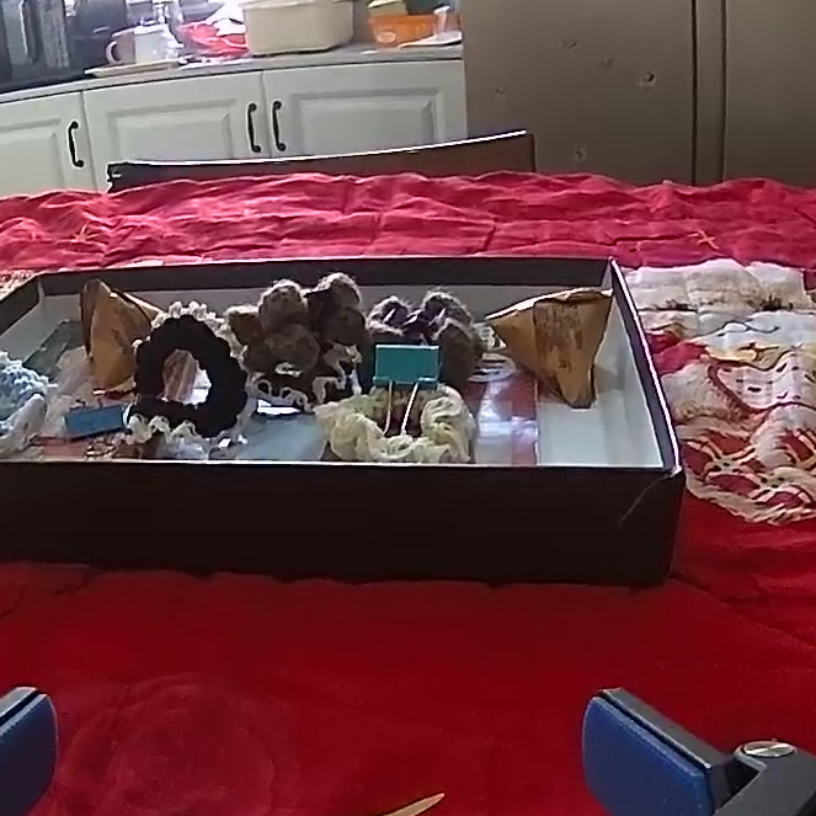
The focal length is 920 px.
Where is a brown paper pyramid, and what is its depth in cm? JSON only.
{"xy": [550, 336], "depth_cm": 38.5}
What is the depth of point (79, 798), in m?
0.221
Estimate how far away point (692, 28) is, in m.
1.294
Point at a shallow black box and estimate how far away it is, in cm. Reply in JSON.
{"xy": [591, 520], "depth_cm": 26.9}
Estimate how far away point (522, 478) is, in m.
0.266
